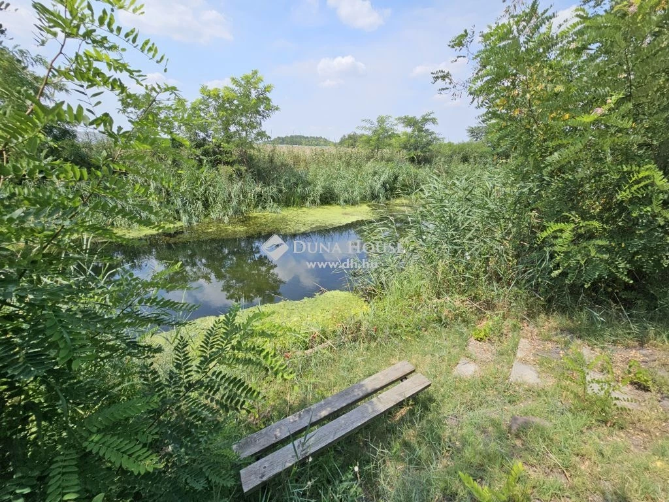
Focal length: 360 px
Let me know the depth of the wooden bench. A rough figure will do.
About 1.8m.

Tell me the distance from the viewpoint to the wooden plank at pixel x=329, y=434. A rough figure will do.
About 1.8m.

